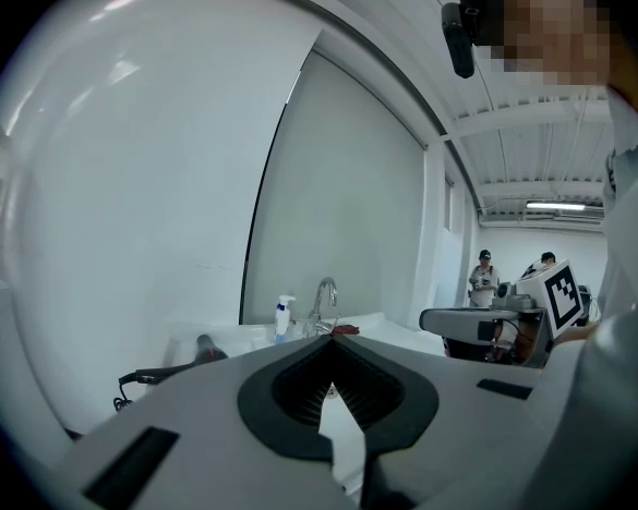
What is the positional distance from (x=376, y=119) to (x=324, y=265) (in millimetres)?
1284

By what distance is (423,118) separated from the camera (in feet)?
4.120

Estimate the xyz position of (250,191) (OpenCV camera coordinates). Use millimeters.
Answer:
(-232, -214, 517)

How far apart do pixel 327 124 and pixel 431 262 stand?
1.482m

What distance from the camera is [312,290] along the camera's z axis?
2.766 feet

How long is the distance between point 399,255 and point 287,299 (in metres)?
1.108

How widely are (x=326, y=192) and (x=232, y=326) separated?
76.3 centimetres

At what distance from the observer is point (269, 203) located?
2.315ft

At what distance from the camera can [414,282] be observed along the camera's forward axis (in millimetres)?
1489

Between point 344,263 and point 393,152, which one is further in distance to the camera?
point 393,152

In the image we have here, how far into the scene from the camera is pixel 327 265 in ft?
2.920

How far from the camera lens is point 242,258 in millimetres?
520

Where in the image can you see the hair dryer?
(207, 353)

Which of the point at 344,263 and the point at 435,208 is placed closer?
the point at 344,263

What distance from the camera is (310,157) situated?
79.7 cm

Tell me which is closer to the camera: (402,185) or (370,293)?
(370,293)

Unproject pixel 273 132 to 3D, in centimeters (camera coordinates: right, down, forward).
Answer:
(-17.6, -46.2, 53.1)

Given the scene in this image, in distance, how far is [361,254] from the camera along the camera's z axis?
1033 mm
